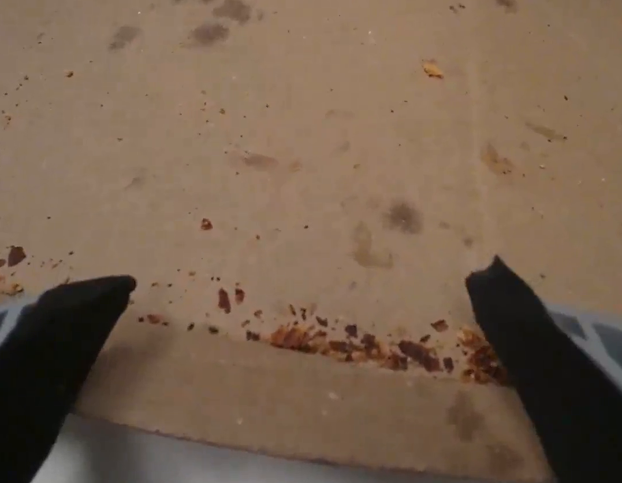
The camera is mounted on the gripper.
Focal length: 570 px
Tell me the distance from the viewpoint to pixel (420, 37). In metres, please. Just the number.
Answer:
0.212
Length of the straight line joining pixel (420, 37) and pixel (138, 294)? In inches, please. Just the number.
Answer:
5.7
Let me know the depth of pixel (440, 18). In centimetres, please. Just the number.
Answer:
22.0
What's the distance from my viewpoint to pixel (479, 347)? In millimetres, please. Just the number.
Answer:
147
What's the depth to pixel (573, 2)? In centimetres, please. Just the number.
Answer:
23.8
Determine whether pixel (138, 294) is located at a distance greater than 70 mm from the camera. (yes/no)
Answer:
yes
